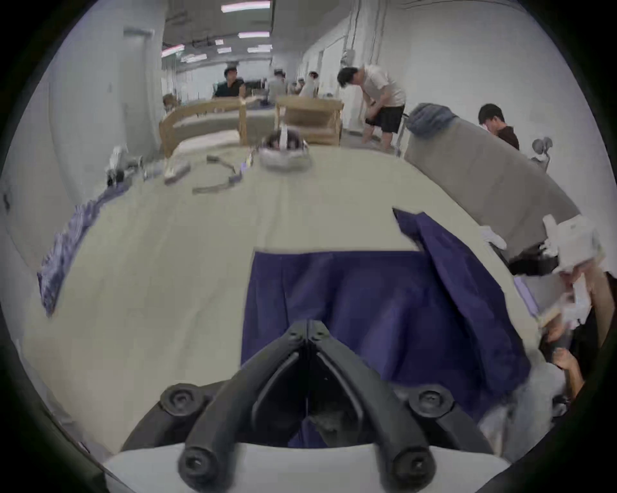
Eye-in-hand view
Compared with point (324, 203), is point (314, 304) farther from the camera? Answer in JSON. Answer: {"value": false}
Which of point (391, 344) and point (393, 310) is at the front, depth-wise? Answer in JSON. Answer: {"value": "point (391, 344)"}
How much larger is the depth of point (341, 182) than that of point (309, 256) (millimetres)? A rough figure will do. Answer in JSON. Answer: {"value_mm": 238}
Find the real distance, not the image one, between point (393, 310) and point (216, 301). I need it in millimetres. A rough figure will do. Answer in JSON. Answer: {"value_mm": 299}
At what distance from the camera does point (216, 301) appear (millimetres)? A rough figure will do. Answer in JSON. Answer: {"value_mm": 275}
